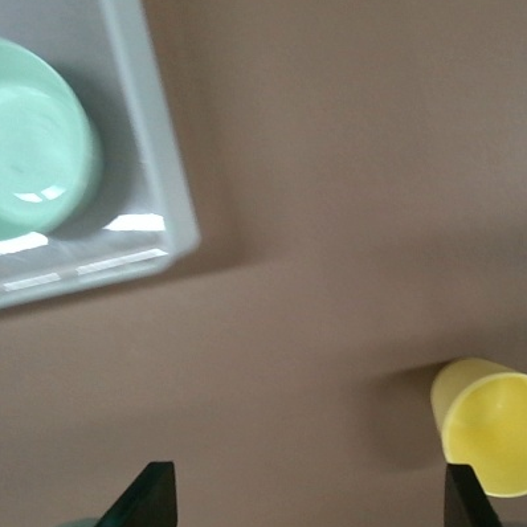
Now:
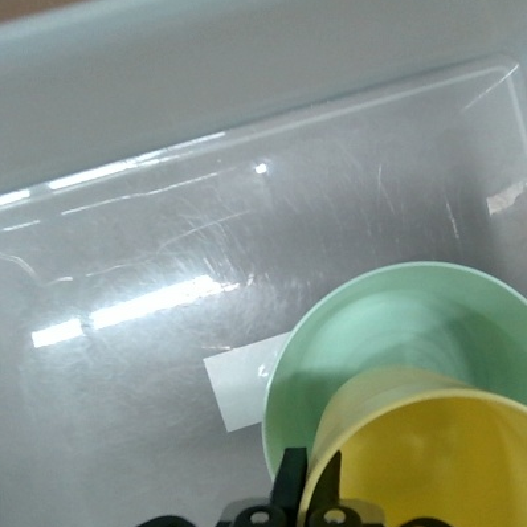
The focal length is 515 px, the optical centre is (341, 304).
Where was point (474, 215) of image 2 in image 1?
[87, 36]
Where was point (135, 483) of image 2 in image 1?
out of view
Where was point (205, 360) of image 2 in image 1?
out of view
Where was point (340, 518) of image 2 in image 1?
on the gripper
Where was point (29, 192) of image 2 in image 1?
out of view
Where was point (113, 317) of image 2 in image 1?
out of view
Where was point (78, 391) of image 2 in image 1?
out of view
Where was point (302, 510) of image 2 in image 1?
on the gripper
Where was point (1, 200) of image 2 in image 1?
out of view
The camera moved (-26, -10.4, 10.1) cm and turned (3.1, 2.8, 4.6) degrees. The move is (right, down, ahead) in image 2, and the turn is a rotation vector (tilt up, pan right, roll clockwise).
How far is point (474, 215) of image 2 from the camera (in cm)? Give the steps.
Same point in image 1: (87, 36)
Lens distortion: small
Without the rotation = (87, 36) rotated by (-3.1, -2.8, -4.6) degrees = (42, 86)
Shift in x = 42 − 474 = -432 px
Pixels from centre = 42 − 341 = -299 px
Depth = (focal length × move right − pixels from centre × move ahead) / shift = (515 × (-26) − (-299) × 10.1) / (-432) = (-13390 − (-3019.9)) / (-432) = -10370.1 / (-432) = 24.0 cm
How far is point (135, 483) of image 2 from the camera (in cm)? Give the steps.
Same point in image 1: out of view, so can't triangulate
Depth by eye ≈ 23.1 cm
